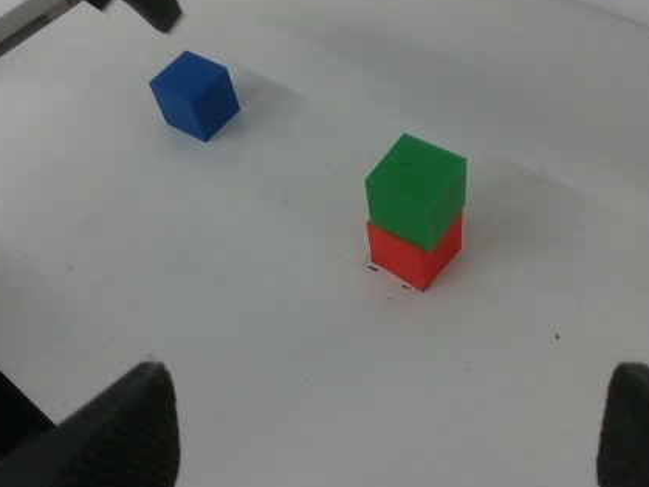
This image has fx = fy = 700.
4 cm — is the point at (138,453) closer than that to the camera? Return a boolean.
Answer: False
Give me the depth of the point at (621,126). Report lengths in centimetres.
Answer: 58.4 cm.
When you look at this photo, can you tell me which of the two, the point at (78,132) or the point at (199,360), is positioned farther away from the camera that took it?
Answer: The point at (78,132).
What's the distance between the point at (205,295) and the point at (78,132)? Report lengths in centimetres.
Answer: 23.2 cm.
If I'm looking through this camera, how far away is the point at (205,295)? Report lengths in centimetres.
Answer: 54.5 cm.
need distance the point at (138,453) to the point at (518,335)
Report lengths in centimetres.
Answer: 42.4 cm.
